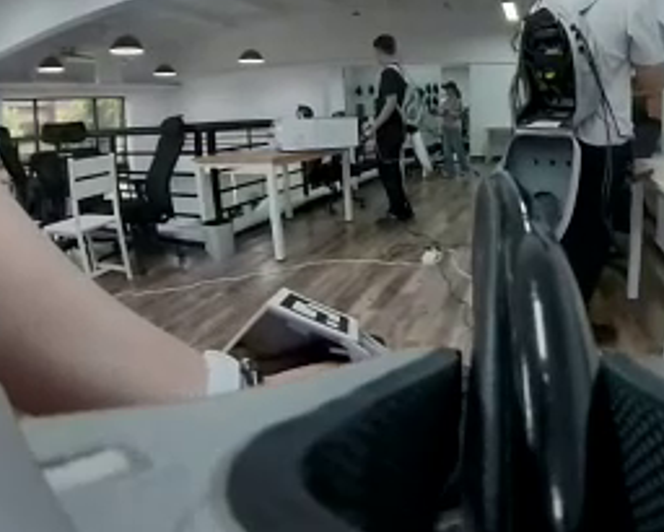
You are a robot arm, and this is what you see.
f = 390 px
- Find the distance between the spot at <600, 110> and the spot at <455, 302>. Answer in metres. Round it.
- Approx. 1.4 metres.
- Nearer to camera: the spot at <600, 110>, or the spot at <660, 9>?
- The spot at <600, 110>.
- In this picture, how far from the camera is the spot at <387, 229>? Answer in metres. Round it.
- Approx. 3.8 metres.
